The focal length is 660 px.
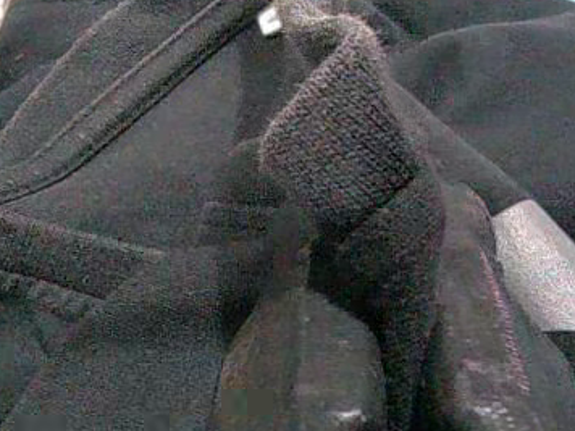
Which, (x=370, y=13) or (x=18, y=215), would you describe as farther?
(x=370, y=13)

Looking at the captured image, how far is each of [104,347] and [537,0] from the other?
0.583 feet

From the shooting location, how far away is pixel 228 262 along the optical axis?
0.271ft

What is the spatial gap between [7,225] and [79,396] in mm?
30

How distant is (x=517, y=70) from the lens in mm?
165

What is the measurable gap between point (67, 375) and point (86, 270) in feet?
0.07

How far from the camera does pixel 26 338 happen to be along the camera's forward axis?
9.7 centimetres

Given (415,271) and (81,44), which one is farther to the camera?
(81,44)

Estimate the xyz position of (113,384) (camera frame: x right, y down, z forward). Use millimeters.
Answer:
(-21, 20, 81)

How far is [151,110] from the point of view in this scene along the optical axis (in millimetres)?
116

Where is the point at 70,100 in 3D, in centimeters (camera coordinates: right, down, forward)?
(-3.8, -2.0, 11.7)

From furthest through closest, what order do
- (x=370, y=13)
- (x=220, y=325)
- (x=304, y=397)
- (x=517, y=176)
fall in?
(x=370, y=13) → (x=517, y=176) → (x=220, y=325) → (x=304, y=397)

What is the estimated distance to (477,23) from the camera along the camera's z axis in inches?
7.71

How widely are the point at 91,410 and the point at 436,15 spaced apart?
16.4 cm

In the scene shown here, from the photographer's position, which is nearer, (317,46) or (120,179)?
(317,46)

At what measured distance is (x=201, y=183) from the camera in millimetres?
109

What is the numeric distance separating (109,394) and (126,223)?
3.4 centimetres

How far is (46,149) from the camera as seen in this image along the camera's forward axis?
4.52 inches

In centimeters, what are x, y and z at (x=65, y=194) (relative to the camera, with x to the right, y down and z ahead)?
(-3.6, -0.4, 11.0)

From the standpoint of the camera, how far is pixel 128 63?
11.7cm

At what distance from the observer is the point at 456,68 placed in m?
0.17

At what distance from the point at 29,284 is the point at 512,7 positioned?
0.17m

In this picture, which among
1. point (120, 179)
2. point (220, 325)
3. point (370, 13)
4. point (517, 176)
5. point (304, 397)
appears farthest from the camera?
point (370, 13)
